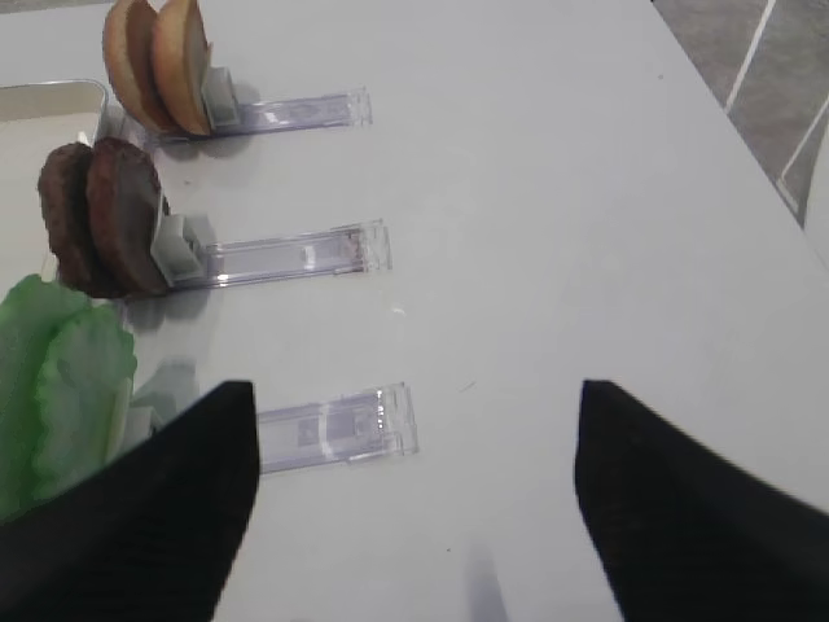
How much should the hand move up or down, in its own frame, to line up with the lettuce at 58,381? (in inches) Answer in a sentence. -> The up/down move of the end effector in its own frame that lines it up with the lettuce at 58,381 is 2.3 in down.
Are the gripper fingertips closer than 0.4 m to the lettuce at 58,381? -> yep
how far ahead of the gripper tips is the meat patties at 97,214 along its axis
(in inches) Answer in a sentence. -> In the pointing direction, the distance still to close between the jaws and the meat patties at 97,214 is 8.4 in.
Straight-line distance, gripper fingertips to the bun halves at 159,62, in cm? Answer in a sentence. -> Measured from the fingertips, the bun halves at 159,62 is 38.3 cm away.
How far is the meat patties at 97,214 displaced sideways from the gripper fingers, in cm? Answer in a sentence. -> Centering the tool tip on the meat patties at 97,214 calls for a sideways translation of 16.2 cm left.
